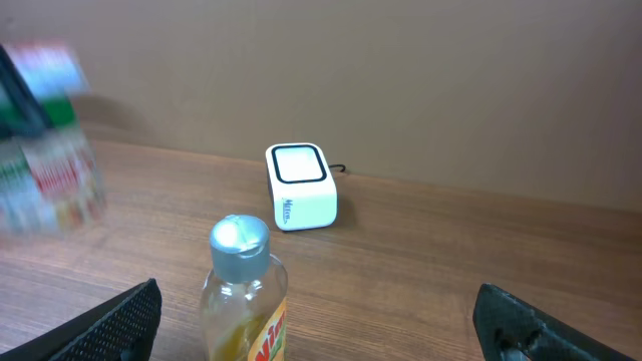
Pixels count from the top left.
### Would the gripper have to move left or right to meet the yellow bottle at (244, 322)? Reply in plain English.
That's left.

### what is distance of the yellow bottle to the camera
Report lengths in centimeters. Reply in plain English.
Close to 17.7 centimeters.

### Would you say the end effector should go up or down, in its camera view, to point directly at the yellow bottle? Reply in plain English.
Nudge it down.

